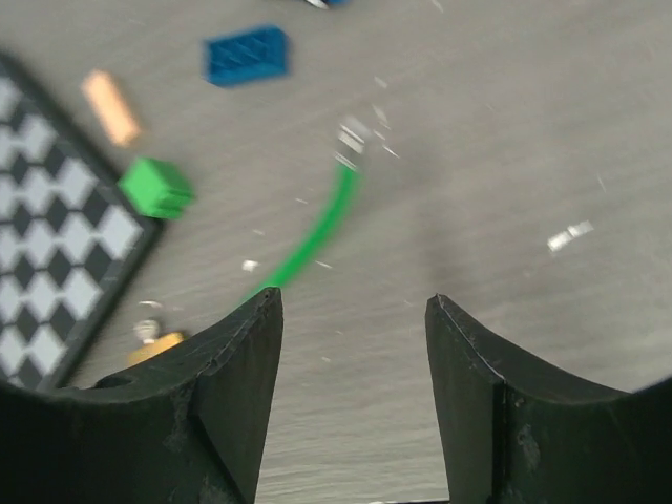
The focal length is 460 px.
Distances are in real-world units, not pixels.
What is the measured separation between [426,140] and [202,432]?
268 millimetres

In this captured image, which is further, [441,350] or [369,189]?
[369,189]

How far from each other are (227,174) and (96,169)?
5.03 inches

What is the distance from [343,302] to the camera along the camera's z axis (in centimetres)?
33.1

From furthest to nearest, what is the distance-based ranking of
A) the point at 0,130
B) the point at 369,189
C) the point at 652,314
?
the point at 0,130 → the point at 369,189 → the point at 652,314

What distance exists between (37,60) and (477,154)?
46.0 cm

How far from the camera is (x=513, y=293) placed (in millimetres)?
282

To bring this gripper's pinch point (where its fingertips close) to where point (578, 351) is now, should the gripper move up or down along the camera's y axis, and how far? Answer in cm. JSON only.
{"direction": "down", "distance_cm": 4.3}

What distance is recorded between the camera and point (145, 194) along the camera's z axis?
37.2 centimetres

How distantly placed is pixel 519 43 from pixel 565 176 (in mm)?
92

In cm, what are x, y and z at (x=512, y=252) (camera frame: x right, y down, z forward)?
(11.3, 0.0, 28.2)

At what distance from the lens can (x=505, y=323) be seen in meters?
0.284

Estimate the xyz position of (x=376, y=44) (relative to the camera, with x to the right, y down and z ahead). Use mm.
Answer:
(29, -149, 324)

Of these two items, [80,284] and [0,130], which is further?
[0,130]

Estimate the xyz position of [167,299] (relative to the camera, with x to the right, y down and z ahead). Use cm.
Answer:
(-14.5, 4.1, 40.1)

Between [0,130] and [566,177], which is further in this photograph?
[0,130]

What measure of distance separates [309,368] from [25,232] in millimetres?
317

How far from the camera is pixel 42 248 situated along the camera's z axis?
17.32 inches

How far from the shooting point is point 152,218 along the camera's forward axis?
0.388 metres

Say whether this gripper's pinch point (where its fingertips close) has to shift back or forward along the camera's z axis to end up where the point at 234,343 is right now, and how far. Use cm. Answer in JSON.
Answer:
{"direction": "back", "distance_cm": 5.0}

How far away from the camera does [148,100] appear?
16.33 inches

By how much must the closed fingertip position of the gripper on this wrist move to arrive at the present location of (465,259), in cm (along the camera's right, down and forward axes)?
(8.0, -1.2, 14.6)

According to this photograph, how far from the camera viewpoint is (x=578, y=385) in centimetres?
7.4

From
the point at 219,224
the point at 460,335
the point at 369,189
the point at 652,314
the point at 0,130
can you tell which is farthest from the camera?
the point at 0,130

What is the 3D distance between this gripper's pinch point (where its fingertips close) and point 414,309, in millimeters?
168

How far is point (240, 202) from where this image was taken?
0.371 metres

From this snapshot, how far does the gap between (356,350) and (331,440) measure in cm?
7.1
